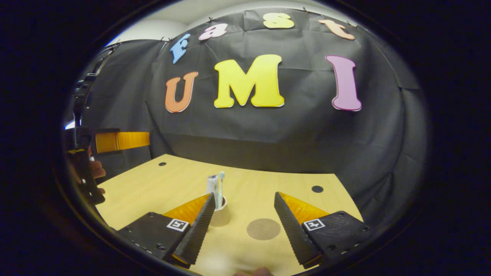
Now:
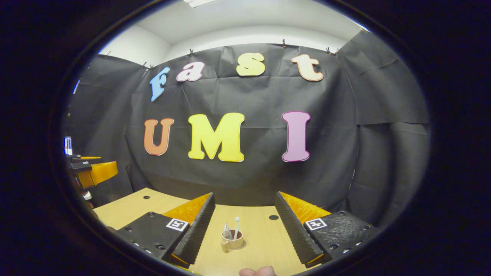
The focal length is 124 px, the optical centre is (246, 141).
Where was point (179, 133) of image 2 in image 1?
[204, 82]
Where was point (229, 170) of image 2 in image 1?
[265, 118]
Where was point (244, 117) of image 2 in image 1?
[281, 58]
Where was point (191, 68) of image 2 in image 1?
[214, 28]
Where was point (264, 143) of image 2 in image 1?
[309, 86]
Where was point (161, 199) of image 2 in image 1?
[178, 164]
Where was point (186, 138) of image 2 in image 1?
[211, 86]
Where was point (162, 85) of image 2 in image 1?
[183, 47]
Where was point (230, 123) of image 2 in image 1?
[265, 64]
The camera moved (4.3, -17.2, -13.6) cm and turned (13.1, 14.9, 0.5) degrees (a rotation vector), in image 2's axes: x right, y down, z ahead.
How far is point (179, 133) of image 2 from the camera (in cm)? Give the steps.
In image 1: (204, 82)
Lens distortion: too large to triangulate
Depth by eye ~ 72.3 cm
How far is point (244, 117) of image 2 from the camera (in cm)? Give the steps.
In image 1: (281, 58)
Lens distortion: too large to triangulate
Depth by eye ~ 70.9 cm
